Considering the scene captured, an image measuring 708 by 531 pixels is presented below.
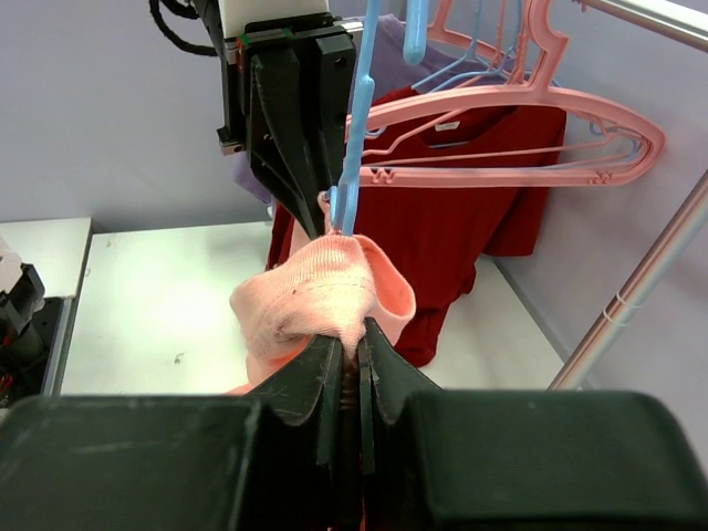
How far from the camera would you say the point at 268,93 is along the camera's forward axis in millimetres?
227

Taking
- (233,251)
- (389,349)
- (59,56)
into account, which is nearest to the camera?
(389,349)

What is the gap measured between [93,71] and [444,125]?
1.622 ft

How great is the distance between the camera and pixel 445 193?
60.8cm

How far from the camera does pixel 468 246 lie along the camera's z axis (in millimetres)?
708

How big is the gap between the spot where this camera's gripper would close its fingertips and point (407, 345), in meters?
0.492

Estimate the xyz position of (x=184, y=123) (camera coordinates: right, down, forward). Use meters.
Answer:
(-0.265, -0.224, 0.691)

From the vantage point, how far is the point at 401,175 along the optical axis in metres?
0.469

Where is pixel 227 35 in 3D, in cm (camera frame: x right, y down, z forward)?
(-6.2, -11.5, 21.9)

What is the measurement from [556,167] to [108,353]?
630mm

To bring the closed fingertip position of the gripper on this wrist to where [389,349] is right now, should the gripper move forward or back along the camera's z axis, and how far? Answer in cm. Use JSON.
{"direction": "back", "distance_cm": 3.9}

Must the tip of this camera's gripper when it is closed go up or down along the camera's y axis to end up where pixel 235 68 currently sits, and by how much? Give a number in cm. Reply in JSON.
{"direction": "up", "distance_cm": 12.8}

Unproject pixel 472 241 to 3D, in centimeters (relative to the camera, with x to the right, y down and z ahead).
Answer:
(19.9, -3.6, 70.7)

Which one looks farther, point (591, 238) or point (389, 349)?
point (591, 238)

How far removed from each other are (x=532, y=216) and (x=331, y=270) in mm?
674

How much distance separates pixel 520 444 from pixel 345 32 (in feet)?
0.808

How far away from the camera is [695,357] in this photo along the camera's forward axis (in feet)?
1.692

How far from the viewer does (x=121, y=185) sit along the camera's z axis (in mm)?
735

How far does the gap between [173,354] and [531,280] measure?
60.5 cm

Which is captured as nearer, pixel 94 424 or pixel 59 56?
pixel 94 424

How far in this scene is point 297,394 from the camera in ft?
0.266

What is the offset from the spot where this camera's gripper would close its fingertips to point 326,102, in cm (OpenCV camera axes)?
(-1.3, -11.2, 9.6)

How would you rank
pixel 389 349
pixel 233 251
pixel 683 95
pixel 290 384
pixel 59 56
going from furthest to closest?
pixel 233 251, pixel 59 56, pixel 683 95, pixel 389 349, pixel 290 384

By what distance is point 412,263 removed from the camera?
657mm

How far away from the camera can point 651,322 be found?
0.567 m

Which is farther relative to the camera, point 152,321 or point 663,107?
point 152,321

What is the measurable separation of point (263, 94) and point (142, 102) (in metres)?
0.527
